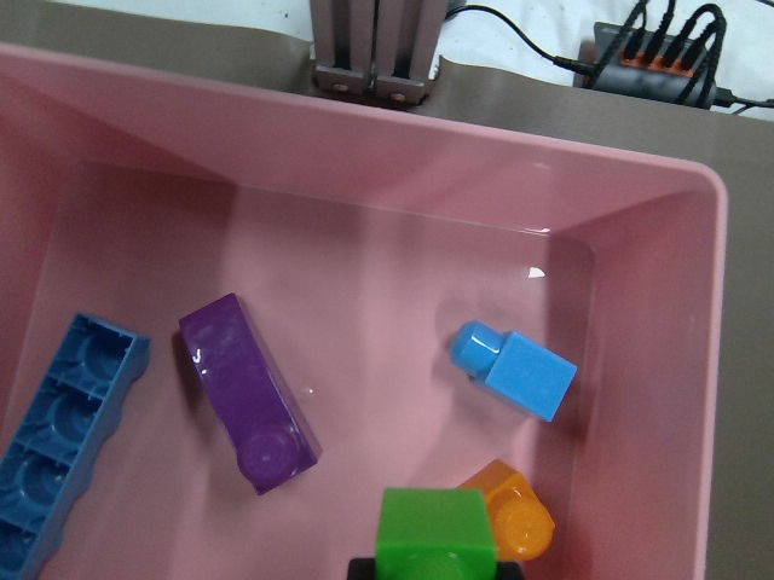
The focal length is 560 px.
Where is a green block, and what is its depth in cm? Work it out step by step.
Location: (433, 537)
Edges: (377, 534), (491, 534)
Size in pixels = 491 − 377 = 114 px
Real size ≈ 3.0 cm
Distance from the camera = focal length × real size ÷ size in pixels = 560 × 3.0 ÷ 114 = 14.7 cm
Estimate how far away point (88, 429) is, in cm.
25.7
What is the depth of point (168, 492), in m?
0.290
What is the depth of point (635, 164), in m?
0.228
